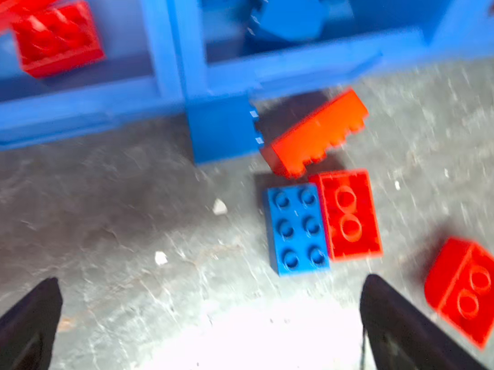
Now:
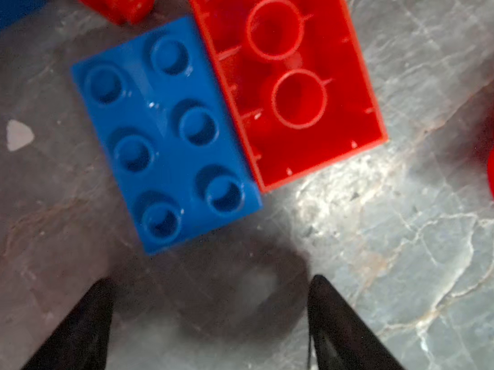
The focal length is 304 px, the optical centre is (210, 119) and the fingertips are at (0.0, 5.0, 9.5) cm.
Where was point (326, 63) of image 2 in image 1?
[362, 218]
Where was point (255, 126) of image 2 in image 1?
[330, 234]
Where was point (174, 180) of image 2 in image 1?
[299, 246]
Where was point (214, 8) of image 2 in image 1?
[320, 182]
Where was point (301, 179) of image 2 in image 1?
[347, 262]
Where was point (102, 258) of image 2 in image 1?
[240, 278]
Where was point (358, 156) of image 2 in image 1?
[370, 259]
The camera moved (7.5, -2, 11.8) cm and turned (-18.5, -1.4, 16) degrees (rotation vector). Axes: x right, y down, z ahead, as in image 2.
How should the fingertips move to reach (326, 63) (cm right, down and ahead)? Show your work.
Match in image 1: (362, 218)
Lens distortion: small
Corrected for the turn = (362, 218) rotated by (18.5, 1.4, -16) degrees = (375, 73)
Parallax in x = 375 - 326 = 49 px
Pixels from centre = 375 - 210 = 165 px
Depth = (focal length × move right - pixels from centre × move ahead) / parallax = (304 × 7.5 - 165 × 11.8) / 49 = (2280 - 1947) / 49 = 333 / 49 = 6.8 cm
Right of the camera = (x - centre x) × depth / focal length = (326 - 210) × 6.8 / 304 = 2.6 cm
Down from the camera = (y - centre y) × depth / focal length = (63 - 119) × 6.8 / 304 = -1.3 cm
From the fingertips = (right, down, depth) - fingertips = (2.6, -1.3, 6.8) - (0.0, 5.0, 9.5) = (2.6, -6.3, -2.7) cm
Would the fingertips close on that exact spot? no
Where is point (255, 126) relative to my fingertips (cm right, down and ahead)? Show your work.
Match in image 1: (330, 234)
Lens distortion: small
Corrected for the turn = (330, 234) rotated by (18.5, 1.4, -16) degrees = (345, 96)
Parallax in x = 345 - 255 = 90 px
Pixels from centre = 345 - 210 = 135 px
Depth = (focal length × move right - pixels from centre × move ahead) / parallax = (304 × 7.5 - 135 × 11.8) / 90 = (2280 - 1593) / 90 = 687 / 90 = 7.6 cm
Right of the camera = (x - centre x) × depth / focal length = (255 - 210) × 7.6 / 304 = 1.1 cm
Down from the camera = (y - centre y) × depth / focal length = (126 - 119) × 7.6 / 304 = 0.2 cm
From the fingertips = (right, down, depth) - fingertips = (1.1, 0.2, 7.6) - (0.0, 5.0, 9.5) = (1.1, -4.8, -1.9) cm
Would the fingertips close on that exact spot? no
